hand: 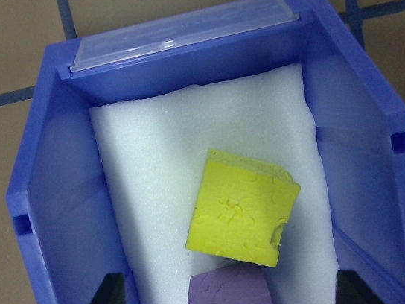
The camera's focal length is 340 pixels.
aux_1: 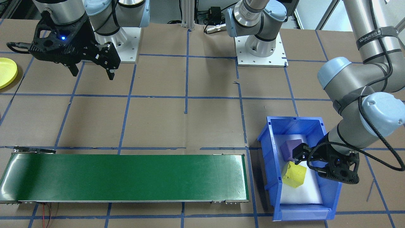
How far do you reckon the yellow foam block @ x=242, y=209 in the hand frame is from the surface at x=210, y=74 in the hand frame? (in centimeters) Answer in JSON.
{"value_cm": 10.9}
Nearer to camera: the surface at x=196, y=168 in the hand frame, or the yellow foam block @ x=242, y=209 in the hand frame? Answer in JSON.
{"value": "yellow foam block @ x=242, y=209 in the hand frame"}
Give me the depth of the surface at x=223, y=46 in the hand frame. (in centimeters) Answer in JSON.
{"value_cm": 23.8}
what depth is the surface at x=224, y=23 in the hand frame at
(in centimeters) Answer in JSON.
{"value_cm": 23.8}
